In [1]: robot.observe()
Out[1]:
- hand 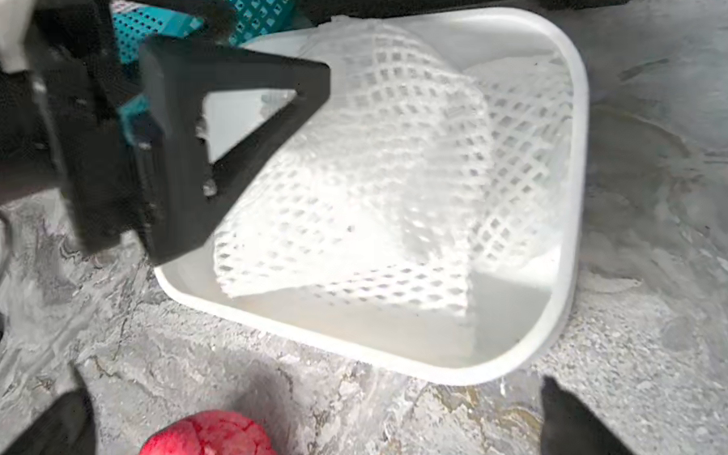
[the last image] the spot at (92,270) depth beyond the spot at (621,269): 18.4 cm
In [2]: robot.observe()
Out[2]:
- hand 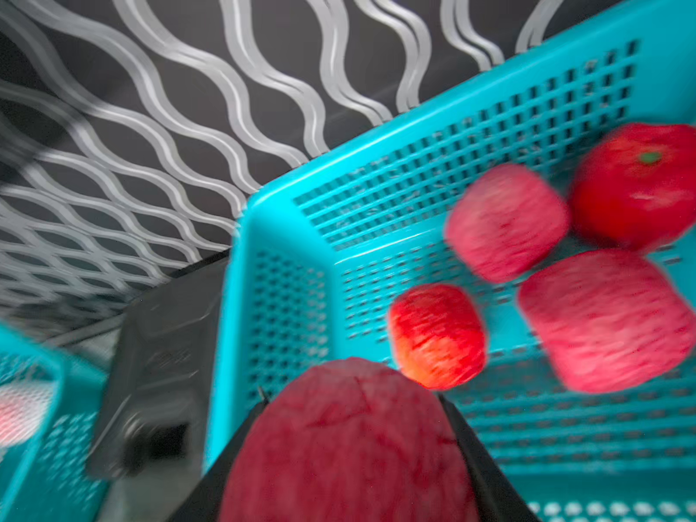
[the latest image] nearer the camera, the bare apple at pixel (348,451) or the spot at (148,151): the bare apple at pixel (348,451)
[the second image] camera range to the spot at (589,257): 15.6 cm
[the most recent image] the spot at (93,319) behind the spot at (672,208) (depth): 40.8 cm
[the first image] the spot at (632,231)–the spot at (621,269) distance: 1.8 cm
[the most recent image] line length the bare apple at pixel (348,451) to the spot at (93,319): 68.3 cm
